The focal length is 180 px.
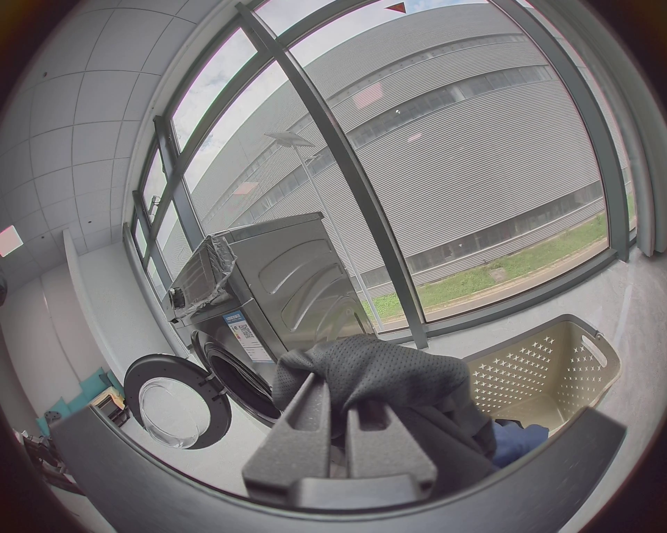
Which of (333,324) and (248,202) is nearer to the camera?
(333,324)

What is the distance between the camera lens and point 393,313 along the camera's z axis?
104.0 centimetres

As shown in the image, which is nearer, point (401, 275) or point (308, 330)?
point (308, 330)

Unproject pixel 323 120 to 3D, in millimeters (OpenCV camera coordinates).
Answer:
(-46, -655, 678)

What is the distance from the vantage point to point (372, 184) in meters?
0.852

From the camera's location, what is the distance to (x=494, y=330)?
27.52 inches

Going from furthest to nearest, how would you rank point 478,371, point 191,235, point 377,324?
point 191,235 → point 377,324 → point 478,371

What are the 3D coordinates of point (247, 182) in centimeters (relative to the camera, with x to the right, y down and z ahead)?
(-59.3, -57.1, 110.3)

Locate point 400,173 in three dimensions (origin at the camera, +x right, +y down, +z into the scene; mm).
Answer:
(321, -448, 792)

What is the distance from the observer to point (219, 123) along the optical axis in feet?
3.351

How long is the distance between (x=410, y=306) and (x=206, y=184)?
1.780 metres

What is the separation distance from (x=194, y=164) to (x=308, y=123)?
1222mm

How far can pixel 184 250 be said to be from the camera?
1.647m

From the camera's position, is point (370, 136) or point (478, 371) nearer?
point (478, 371)

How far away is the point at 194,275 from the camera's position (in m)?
0.285

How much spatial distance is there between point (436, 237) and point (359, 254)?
1.375ft

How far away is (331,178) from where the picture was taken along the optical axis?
2.930 feet

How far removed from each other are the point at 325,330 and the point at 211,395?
0.552 meters

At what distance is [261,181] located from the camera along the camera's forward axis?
41.79 inches

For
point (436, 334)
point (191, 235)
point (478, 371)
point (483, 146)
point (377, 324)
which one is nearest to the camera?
point (478, 371)

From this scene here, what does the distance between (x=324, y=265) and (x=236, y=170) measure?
1.135m

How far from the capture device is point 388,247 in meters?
0.783

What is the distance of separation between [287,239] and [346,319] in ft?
0.908
